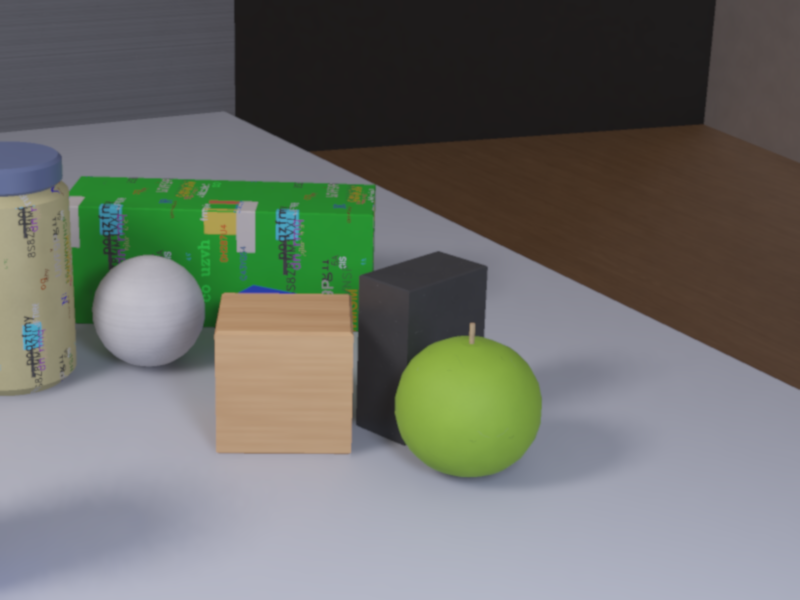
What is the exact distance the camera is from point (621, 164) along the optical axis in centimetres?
400.1

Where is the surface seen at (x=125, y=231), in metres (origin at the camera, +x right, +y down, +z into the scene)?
(-0.167, -0.042, 0.918)

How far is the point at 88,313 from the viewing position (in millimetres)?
936

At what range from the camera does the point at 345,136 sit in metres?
4.06

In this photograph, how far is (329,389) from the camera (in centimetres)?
76.0

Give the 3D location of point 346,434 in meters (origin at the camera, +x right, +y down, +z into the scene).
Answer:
(-0.027, 0.069, 0.769)

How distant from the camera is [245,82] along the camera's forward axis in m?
3.90

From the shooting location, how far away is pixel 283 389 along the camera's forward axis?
75.9 cm

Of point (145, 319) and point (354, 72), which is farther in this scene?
point (354, 72)

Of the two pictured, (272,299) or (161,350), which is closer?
(272,299)

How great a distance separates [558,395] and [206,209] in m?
0.24

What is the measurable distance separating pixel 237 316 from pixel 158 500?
0.344 feet

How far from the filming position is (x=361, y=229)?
91.7 cm

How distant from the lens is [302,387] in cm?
75.9

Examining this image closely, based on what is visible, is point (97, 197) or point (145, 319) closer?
point (145, 319)

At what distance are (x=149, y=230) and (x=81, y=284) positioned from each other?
5.6cm

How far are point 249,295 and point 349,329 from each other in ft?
0.23
